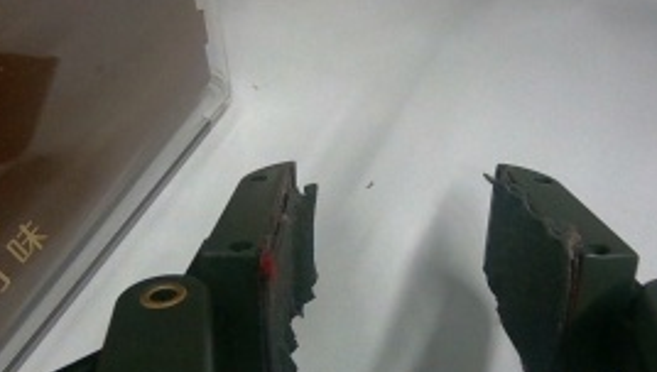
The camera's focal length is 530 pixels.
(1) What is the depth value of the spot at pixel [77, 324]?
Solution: 10.7 cm
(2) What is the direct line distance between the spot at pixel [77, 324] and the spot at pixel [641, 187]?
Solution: 13.3 cm
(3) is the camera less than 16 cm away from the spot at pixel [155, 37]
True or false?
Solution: true
